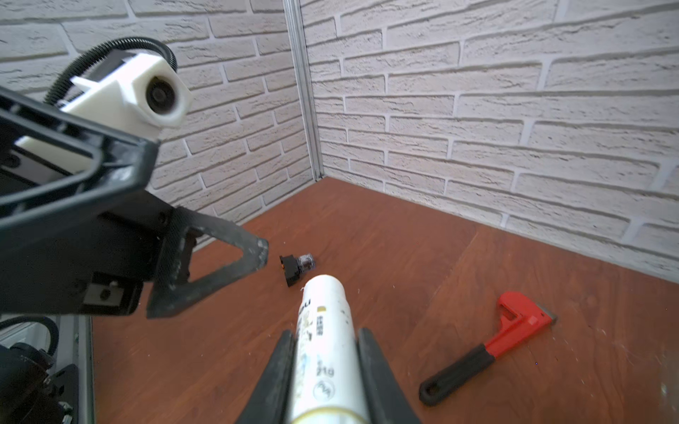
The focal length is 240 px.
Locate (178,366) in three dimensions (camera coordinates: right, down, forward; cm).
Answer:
(-23.0, 23.5, 37.2)

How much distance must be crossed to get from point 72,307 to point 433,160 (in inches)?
25.52

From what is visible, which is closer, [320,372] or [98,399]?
[320,372]

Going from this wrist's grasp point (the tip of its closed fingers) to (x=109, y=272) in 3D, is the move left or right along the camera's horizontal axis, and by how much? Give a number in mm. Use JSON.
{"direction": "left", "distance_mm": 117}

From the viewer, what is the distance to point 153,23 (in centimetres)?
50.6

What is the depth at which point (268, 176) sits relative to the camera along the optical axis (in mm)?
811

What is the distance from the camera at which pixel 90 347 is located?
1.392 feet

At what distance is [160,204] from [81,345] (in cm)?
48.2

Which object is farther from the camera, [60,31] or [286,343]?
[60,31]

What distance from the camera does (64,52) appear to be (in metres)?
0.433

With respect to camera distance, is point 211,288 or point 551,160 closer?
point 211,288

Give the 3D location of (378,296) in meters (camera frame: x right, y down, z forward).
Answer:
(0.094, 0.149, 0.422)

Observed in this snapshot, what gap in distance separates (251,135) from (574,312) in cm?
78.5

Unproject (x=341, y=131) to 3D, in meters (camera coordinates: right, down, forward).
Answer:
(0.053, -0.236, 0.795)

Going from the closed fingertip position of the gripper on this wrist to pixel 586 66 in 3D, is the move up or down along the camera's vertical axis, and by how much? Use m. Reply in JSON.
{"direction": "up", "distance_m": 0.253}

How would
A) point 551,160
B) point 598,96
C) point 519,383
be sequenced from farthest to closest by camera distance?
point 551,160
point 598,96
point 519,383

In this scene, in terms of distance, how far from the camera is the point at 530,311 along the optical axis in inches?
13.33

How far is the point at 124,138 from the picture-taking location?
7.3 cm

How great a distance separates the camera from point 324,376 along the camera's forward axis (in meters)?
0.067

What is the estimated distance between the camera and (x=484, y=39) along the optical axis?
437 mm

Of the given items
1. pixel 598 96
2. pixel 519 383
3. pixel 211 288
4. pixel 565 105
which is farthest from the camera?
pixel 565 105

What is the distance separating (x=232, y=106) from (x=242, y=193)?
0.786 ft

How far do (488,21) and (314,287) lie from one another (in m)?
0.550

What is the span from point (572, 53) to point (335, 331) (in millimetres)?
546

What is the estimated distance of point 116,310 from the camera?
0.444 ft

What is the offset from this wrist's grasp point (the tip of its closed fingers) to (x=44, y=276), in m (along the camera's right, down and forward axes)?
(-0.118, -0.023, 0.006)

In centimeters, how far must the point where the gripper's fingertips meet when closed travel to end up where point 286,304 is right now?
37.0
